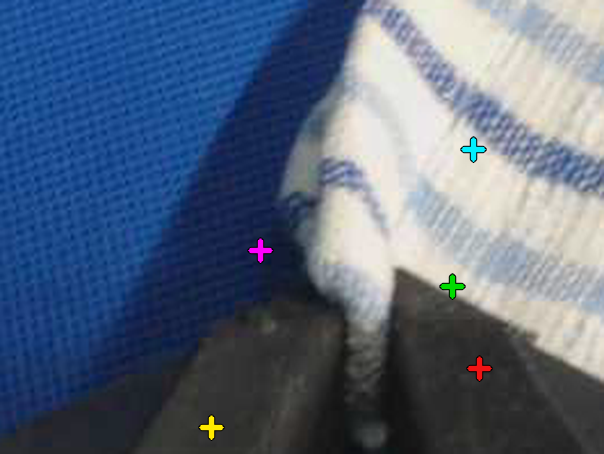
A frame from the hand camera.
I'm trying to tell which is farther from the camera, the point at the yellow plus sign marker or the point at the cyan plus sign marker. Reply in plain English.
Between the point at the yellow plus sign marker and the point at the cyan plus sign marker, the one lying at greater depth is the point at the cyan plus sign marker.
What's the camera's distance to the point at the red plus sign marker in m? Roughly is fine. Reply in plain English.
The camera sees the point at the red plus sign marker at a depth of 0.12 metres.
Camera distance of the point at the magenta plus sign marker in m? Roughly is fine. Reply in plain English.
The z-distance from the camera to the point at the magenta plus sign marker is 0.17 metres.
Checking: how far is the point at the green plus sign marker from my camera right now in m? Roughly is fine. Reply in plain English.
The depth at the point at the green plus sign marker is 0.16 metres.
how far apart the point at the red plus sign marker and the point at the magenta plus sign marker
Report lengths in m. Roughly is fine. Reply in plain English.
The straight-line distance between the point at the red plus sign marker and the point at the magenta plus sign marker is 0.05 metres.
